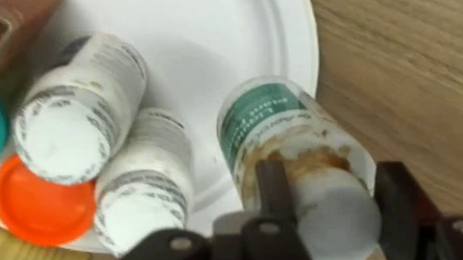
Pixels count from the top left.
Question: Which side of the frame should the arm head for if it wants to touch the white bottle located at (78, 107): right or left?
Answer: left

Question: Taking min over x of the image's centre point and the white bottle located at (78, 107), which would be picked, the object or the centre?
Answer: the object

